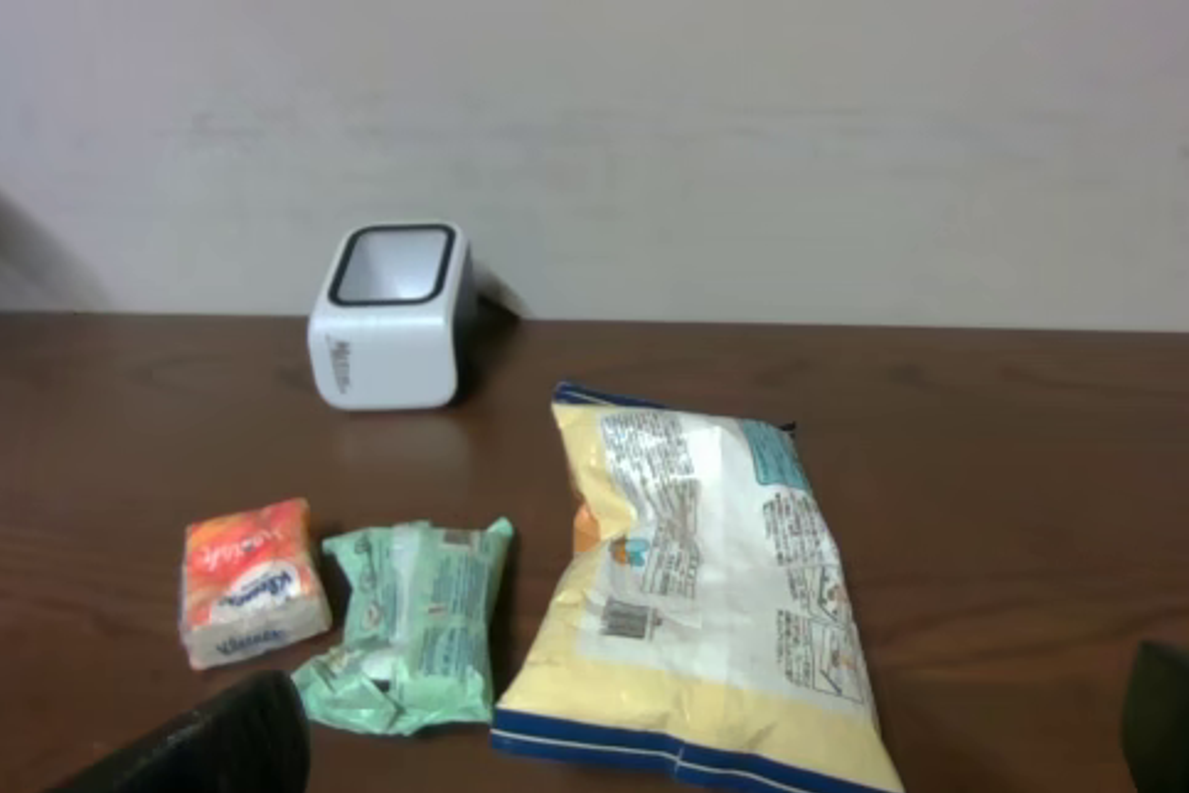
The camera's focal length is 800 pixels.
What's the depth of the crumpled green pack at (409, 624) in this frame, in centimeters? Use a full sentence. From where the picture was taken, the crumpled green pack at (409, 624) is about 29.7 cm away.
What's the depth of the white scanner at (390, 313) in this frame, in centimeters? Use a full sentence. From where the picture was taken, the white scanner at (390, 313) is about 47.7 cm away.
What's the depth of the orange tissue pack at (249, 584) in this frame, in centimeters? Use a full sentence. From where the picture was taken, the orange tissue pack at (249, 584) is about 32.1 cm away.
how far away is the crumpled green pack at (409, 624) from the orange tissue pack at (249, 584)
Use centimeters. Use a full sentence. The orange tissue pack at (249, 584) and the crumpled green pack at (409, 624) are 7.8 cm apart.
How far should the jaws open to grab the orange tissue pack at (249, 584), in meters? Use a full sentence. The width across the orange tissue pack at (249, 584) works out to 0.053 m.
